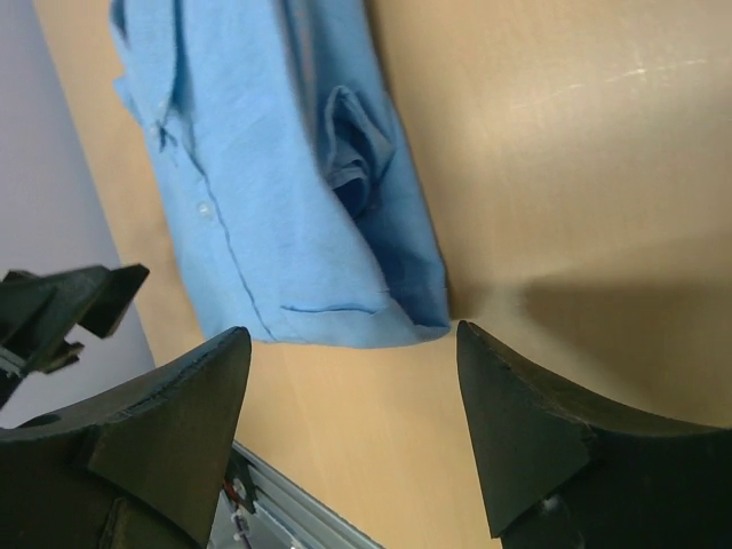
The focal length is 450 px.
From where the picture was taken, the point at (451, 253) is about 16.7 cm away.
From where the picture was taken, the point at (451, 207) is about 16.1 cm away.
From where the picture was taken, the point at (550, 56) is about 11.9 cm away.
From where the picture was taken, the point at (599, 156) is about 11.7 cm away.
